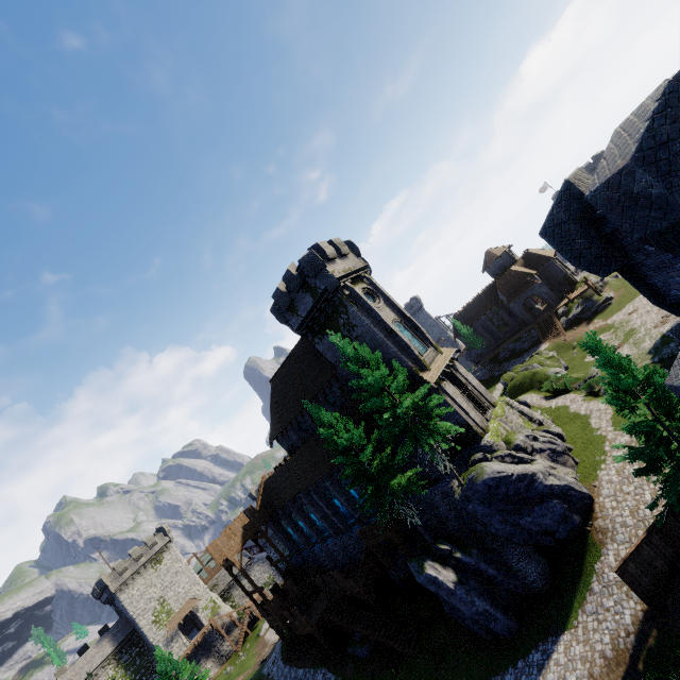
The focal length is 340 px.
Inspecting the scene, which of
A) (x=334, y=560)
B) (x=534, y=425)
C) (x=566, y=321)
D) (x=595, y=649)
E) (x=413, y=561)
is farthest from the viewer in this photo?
(x=566, y=321)

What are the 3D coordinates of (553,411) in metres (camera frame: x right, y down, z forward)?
(20.27, 6.82, 32.34)

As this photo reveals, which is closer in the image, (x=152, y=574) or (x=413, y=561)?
(x=413, y=561)

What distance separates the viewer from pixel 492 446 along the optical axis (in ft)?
81.9

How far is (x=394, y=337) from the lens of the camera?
27.9 meters

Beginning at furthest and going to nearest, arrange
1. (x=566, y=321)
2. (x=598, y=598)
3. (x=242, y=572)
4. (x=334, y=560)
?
(x=566, y=321)
(x=334, y=560)
(x=242, y=572)
(x=598, y=598)

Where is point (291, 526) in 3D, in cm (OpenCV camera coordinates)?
(-553, 2134, 3891)

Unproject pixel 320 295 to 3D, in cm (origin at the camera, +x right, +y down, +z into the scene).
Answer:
(-163, -366, 2820)

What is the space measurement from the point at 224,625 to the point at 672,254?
75240 millimetres

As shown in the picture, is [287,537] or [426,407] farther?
[287,537]

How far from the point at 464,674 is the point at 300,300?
28292mm

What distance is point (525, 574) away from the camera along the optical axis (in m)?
22.2

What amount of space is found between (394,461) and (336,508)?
1241cm

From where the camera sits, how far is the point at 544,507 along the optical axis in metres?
20.5

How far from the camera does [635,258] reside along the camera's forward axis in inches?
292

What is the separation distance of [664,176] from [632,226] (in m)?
1.14

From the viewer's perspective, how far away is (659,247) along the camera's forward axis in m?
6.11

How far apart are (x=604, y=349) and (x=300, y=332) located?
22.0 metres

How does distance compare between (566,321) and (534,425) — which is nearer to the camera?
(534,425)

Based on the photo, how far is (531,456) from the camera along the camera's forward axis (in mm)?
24047

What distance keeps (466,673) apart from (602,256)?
26.8m

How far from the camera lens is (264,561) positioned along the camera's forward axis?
6606 cm

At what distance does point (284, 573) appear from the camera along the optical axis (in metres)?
38.4
